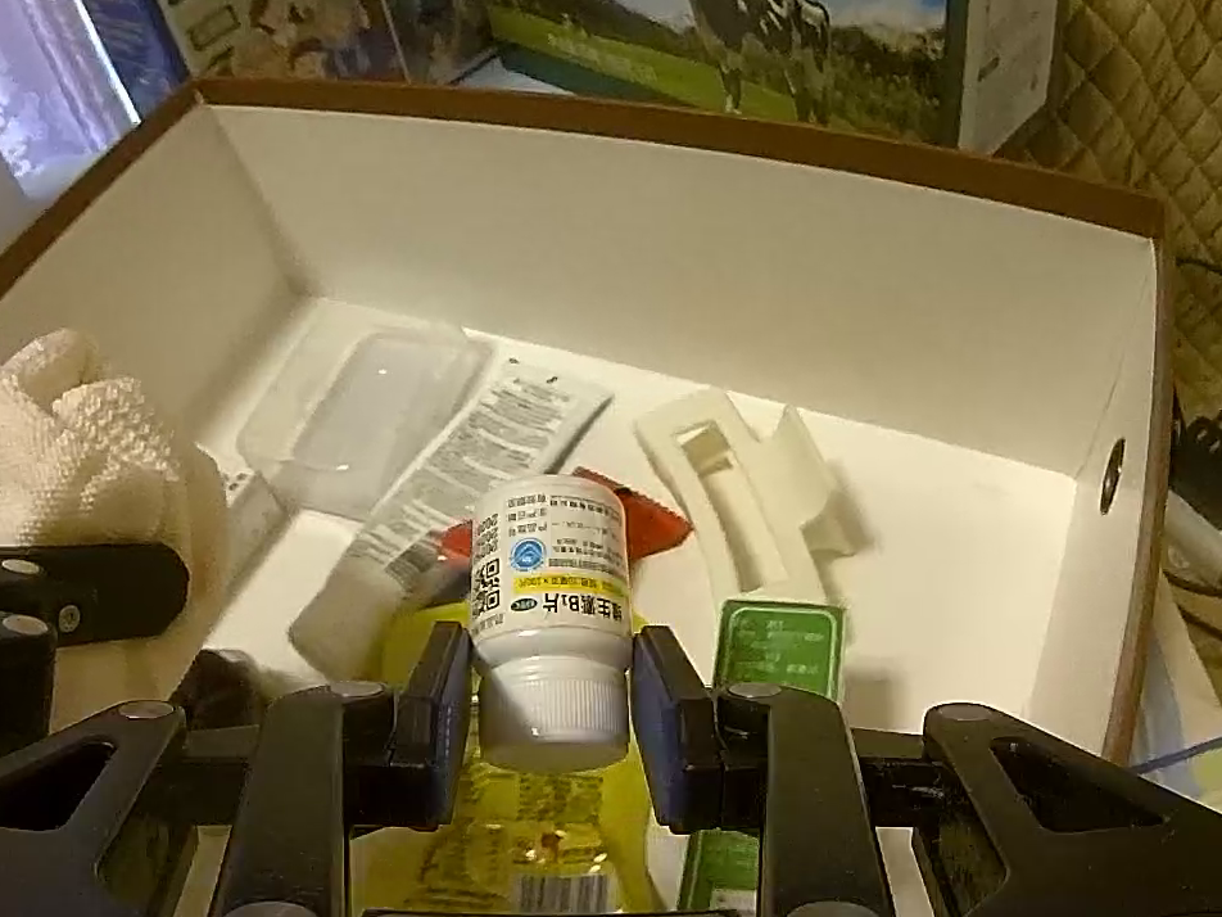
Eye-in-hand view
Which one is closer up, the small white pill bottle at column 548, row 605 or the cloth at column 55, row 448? The small white pill bottle.
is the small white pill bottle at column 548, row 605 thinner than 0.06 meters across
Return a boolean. True
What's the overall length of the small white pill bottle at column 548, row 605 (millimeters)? 45 millimeters.
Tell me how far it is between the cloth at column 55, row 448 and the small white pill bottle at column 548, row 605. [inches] 3.7 inches.
